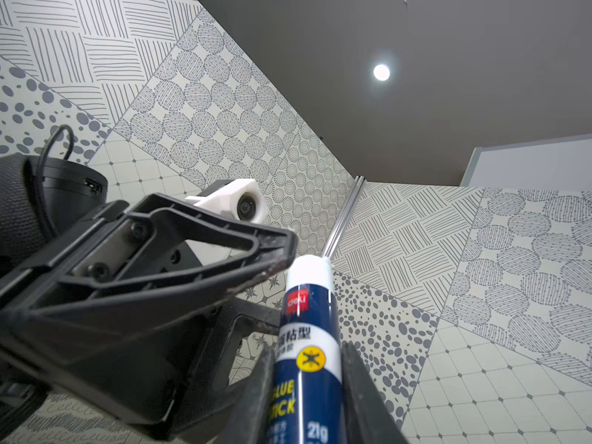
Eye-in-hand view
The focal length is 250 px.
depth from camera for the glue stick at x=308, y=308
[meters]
about 0.092 m
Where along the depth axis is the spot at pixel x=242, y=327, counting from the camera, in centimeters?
about 14.6 cm
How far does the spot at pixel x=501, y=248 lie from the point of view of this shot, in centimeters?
about 54.0 cm
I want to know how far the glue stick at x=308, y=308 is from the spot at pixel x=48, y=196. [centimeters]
about 16.9 cm
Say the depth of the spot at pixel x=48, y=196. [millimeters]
about 153 mm
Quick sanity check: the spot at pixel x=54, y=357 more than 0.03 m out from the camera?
yes
